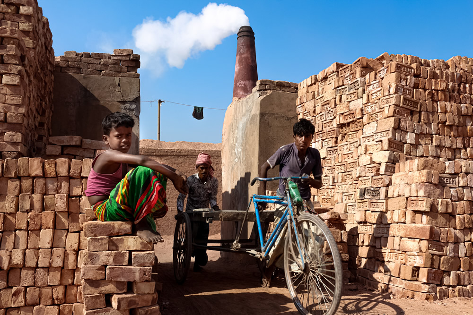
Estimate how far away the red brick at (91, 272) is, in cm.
316.6
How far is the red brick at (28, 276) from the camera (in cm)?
443.8
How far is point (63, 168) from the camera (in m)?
4.47
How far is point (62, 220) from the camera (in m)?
4.50
